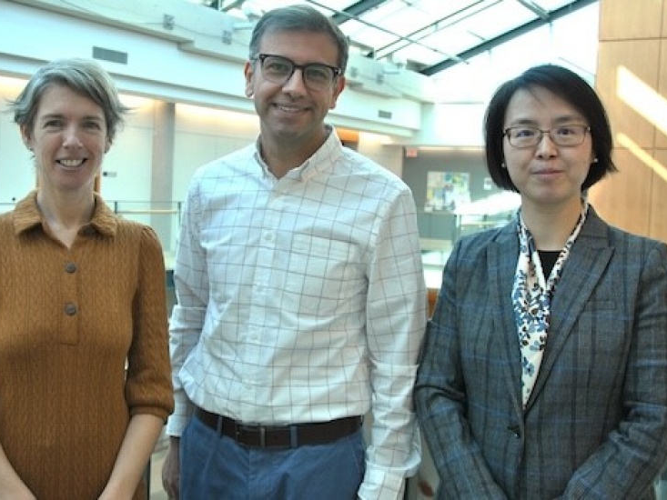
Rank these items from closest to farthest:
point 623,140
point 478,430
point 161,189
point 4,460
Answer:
point 4,460 < point 478,430 < point 623,140 < point 161,189

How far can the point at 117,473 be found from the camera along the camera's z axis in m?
1.57

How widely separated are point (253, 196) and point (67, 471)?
0.80m

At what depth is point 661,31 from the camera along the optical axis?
36.9 ft

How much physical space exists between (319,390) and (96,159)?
74 cm

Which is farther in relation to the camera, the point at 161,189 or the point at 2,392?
the point at 161,189

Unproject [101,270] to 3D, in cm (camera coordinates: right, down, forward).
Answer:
(-47, 4, 157)

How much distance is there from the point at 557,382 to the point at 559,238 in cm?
32

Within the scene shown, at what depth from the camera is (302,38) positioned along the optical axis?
1839 millimetres

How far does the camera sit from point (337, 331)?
189cm

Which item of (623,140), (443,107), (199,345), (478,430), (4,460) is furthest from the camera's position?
(443,107)

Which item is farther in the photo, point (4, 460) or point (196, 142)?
point (196, 142)

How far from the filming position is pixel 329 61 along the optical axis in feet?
6.12

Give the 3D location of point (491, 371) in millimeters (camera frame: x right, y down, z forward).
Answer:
(346, 266, 1715)

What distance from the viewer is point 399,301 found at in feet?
6.09

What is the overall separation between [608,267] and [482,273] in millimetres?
274

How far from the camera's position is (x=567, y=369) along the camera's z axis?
1.63 m

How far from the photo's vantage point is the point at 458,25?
20.5 metres

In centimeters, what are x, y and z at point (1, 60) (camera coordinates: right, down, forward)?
(-459, -262, 1066)

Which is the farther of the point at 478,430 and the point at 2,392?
the point at 478,430

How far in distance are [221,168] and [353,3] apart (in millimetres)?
15822

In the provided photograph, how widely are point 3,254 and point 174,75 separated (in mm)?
12826

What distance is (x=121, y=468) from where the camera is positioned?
157 cm
